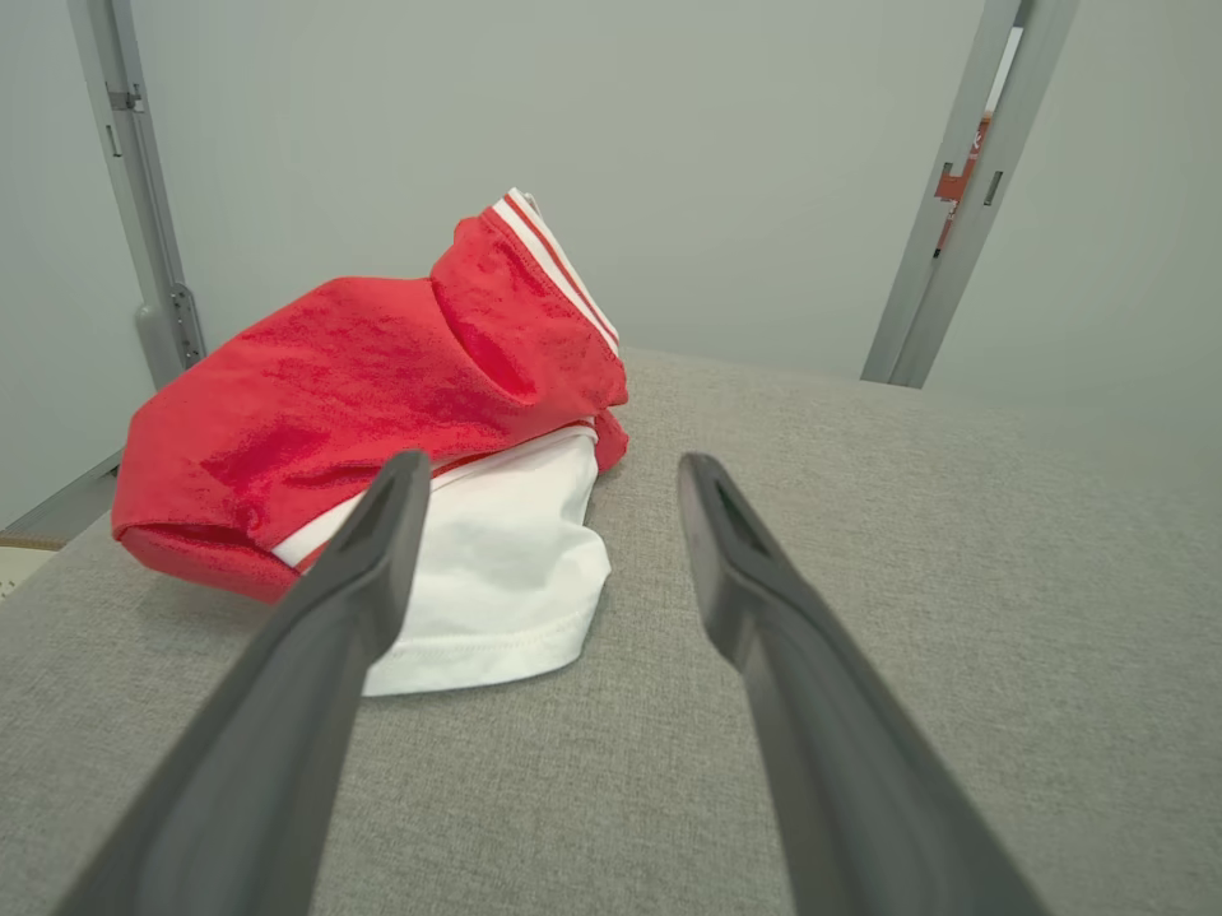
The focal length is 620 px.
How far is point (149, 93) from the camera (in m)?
0.793
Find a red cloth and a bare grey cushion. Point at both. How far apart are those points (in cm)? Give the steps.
Red cloth: pixel (452, 361), depth ≈ 24.9 cm
Bare grey cushion: pixel (1087, 596), depth ≈ 26.8 cm
Gap in the image plane ≈ 29.6 cm
Depth gap = 26.8 - 24.9 = 1.9 cm
Total distance = sqrt(gap in the image plane^2 + depth gap^2) = sqrt(29.6^2 + 1.9^2) = 29.7 cm
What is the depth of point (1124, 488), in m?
0.349
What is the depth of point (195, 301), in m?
0.939
